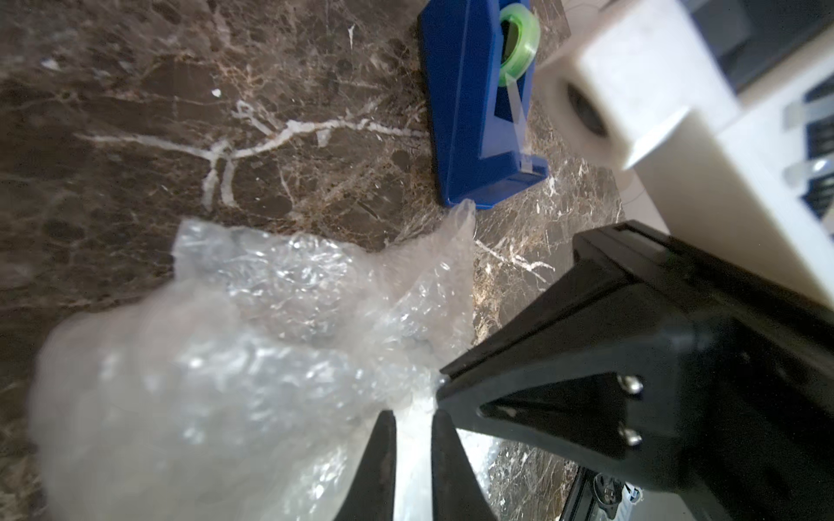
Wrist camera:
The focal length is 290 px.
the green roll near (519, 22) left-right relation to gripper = right
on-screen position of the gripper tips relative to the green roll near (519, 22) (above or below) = below
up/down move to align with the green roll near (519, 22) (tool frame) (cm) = up by 13.3
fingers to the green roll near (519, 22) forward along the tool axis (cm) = 17.8
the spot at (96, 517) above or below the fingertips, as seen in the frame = below
